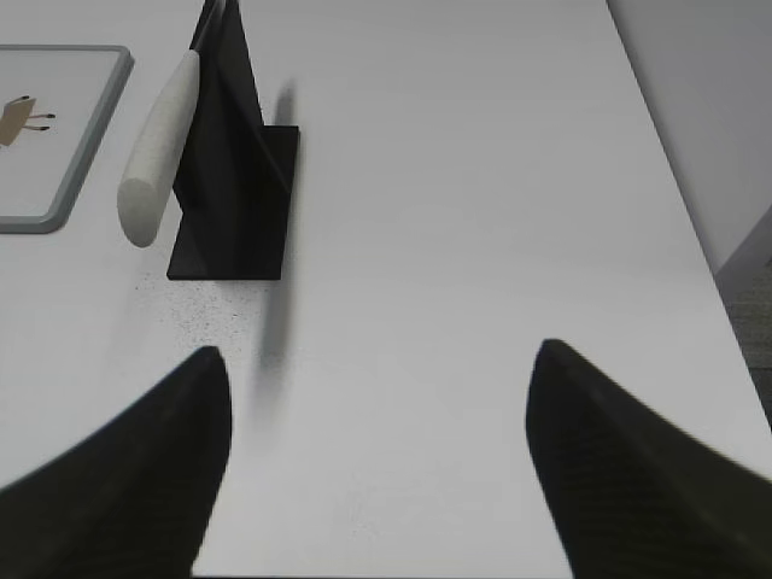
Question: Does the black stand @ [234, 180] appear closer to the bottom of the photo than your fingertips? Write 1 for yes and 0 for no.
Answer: 0

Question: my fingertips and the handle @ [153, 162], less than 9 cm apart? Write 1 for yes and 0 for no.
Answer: 0

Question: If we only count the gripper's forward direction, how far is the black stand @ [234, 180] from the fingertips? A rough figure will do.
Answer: 12 in

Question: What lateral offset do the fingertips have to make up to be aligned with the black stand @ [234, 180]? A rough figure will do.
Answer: Left 4 in

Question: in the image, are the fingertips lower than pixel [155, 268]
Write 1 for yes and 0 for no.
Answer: 1

